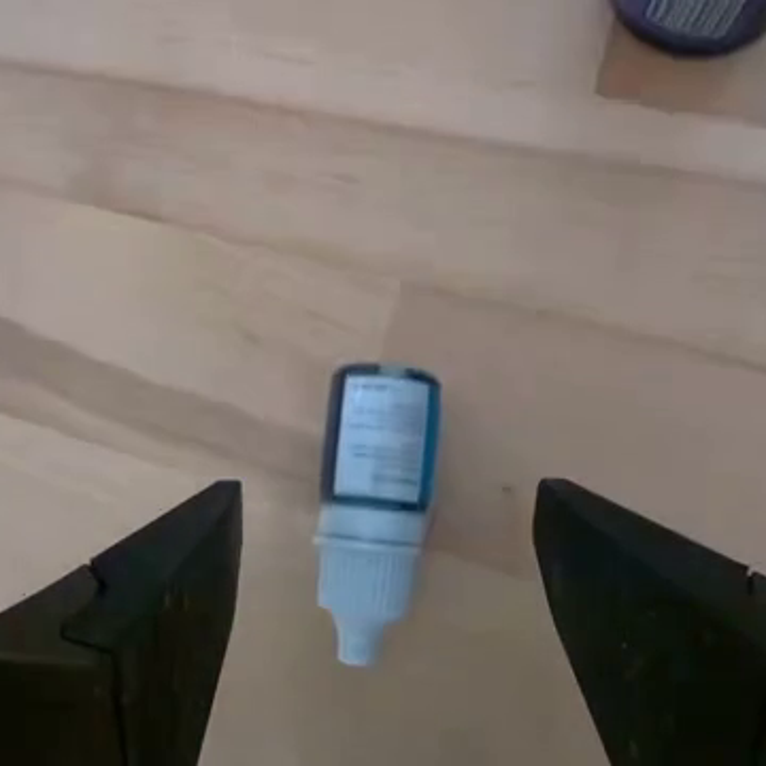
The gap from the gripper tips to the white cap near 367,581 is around 0.012 meters.
